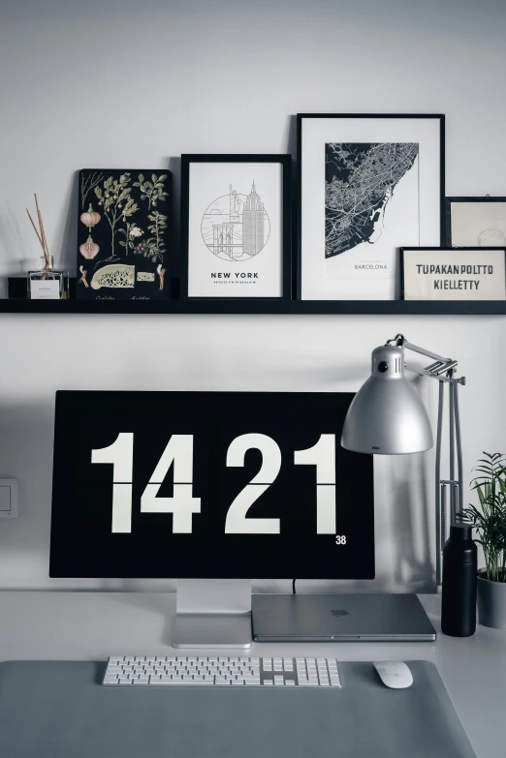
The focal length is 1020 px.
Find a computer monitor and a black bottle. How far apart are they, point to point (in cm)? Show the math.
Computer monitor: pixel (209, 490), depth ≈ 201.2 cm
Black bottle: pixel (459, 582), depth ≈ 194.4 cm
Gap across the image ≈ 50.8 cm
Depth gap = 201.2 − 194.4 = 6.8 cm
Total distance = √(gap across the image² + depth gap²) = √(50.8² + 6.8²) = 51.3 cm
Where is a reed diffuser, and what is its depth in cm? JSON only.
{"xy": [47, 272], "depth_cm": 219.3}
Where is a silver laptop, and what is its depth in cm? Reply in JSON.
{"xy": [339, 618], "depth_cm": 200.8}
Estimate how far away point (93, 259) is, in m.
2.20
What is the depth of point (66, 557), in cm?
198.8
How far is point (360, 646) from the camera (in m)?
1.91
